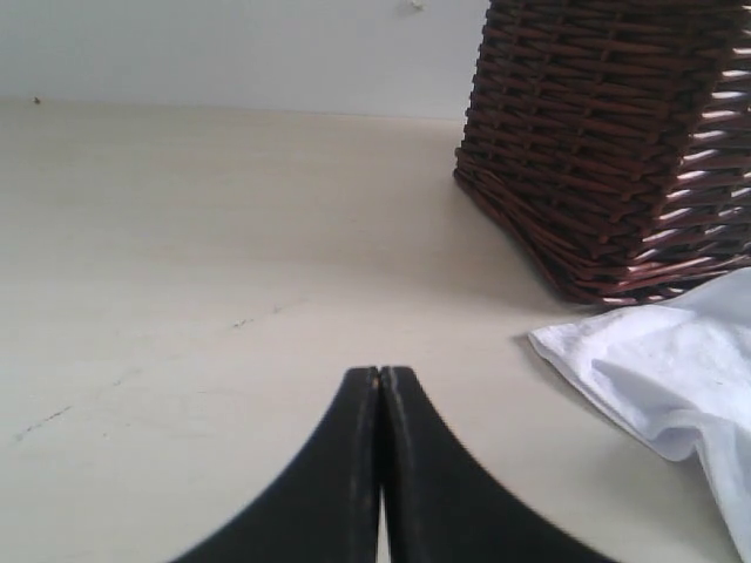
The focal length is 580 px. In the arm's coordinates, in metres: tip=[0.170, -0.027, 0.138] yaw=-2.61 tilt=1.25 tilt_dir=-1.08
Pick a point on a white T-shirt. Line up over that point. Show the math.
White T-shirt: pixel (669, 375)
Spot straight below the gripper: below the image
Error right in the image ≈ 0.206 m
Error up in the image ≈ 0.163 m
Image right, in the arm's axes = (cos(yaw), sin(yaw)) = (cos(-2.61), sin(-2.61)) = (-0.862, -0.507)
Image up, in the arm's axes = (-sin(yaw), cos(yaw)) = (0.507, -0.862)
Move = error right × image right + error up × image up = 0.206 × (-0.862, -0.507) + 0.163 × (0.507, -0.862) = (-0.095, -0.245) m
Target = tip + move = (0.170, -0.027) + (-0.095, -0.245) = (0.075, -0.272) m
Length of the move = √((-0.095)² + (-0.245)²) = 0.263 m
Already lined up (within 0.02 m)? 0.263 ≥ 0.02, so no
